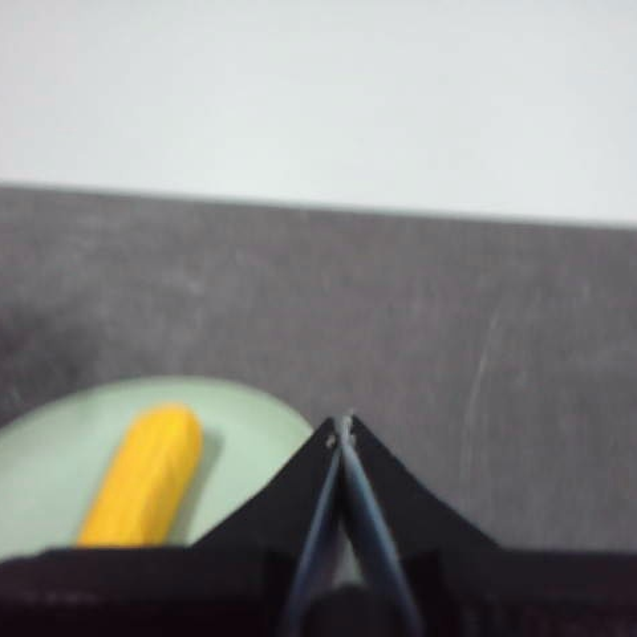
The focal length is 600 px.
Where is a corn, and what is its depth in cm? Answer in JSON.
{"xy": [146, 474], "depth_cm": 30.0}
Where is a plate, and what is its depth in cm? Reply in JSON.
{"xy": [25, 491], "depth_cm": 33.3}
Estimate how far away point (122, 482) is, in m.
0.29
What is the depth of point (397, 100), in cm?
72.7
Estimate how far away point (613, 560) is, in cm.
5.7
